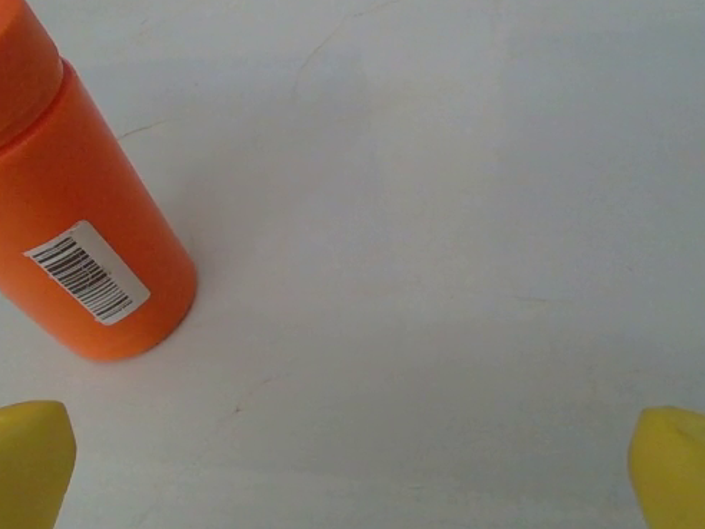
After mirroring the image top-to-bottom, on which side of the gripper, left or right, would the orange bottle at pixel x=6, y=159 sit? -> left
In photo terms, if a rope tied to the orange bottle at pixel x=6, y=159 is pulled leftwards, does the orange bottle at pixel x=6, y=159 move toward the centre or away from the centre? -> away from the centre
